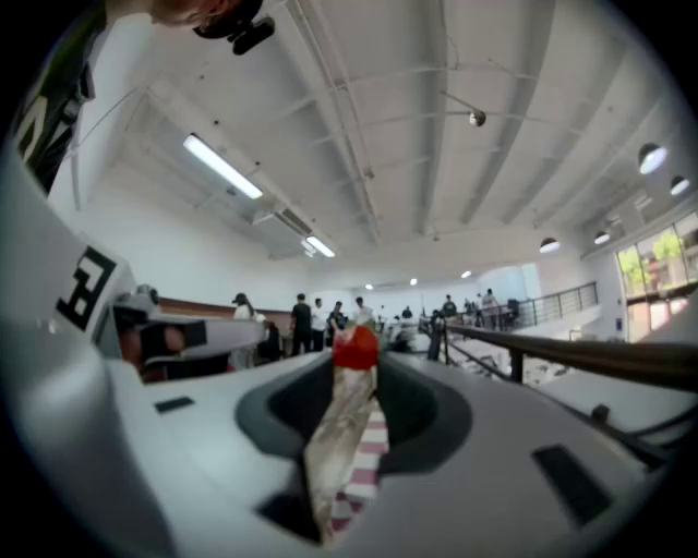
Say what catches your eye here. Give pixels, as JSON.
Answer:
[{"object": "small red strawberry", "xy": [354, 350]}]

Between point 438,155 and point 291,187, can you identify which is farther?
point 291,187

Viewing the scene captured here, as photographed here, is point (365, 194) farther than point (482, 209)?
No

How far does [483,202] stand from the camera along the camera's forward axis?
122.60 inches

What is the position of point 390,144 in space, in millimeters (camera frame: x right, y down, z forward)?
(595, -2031, 2127)

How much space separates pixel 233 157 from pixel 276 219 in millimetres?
1156

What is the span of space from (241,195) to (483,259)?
6.189 meters

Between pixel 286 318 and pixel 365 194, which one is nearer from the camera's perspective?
pixel 365 194

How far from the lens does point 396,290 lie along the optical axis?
19.857 ft

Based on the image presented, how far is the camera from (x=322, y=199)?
10.327 feet

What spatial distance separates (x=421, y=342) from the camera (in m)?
2.083

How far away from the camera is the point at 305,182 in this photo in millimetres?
2663

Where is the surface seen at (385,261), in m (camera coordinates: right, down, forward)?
(1.031, -0.428, 5.075)

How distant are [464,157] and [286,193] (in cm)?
341.5

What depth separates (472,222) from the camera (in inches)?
163.21

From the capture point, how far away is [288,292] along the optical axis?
472.2 centimetres

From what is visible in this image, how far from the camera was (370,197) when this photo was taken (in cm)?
291.3

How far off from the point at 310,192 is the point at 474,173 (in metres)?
3.404
